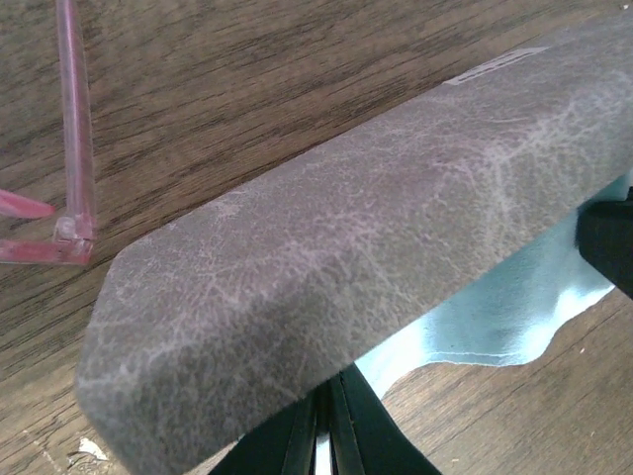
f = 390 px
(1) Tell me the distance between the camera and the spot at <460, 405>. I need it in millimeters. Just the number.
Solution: 168
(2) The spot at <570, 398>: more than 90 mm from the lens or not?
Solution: Yes.
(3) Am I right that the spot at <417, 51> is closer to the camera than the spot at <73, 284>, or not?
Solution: No.
